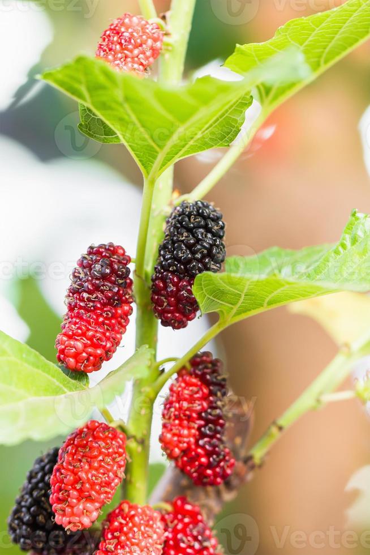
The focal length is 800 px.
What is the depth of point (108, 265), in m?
0.167
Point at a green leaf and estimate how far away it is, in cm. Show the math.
Location: (153, 112)
Edge pixels: (42, 76), (239, 129)
Size in pixels = √((239 − 42)² + (129 − 76)²) = 204 px
Actual size ≈ 3.7 cm
Depth = focal length × actual size / size in pixels = 800 × 3.7 / 204 = 14.5 cm
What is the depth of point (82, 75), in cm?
14.0
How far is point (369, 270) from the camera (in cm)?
16.1
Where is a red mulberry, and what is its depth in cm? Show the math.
Location: (96, 308)
Edge pixels: (80, 371), (112, 243)
Size in pixels = √((112 − 80)² + (371 − 243)²) = 132 px
Actual size ≈ 2.7 cm
Depth = focal length × actual size / size in pixels = 800 × 2.7 / 132 = 16.4 cm
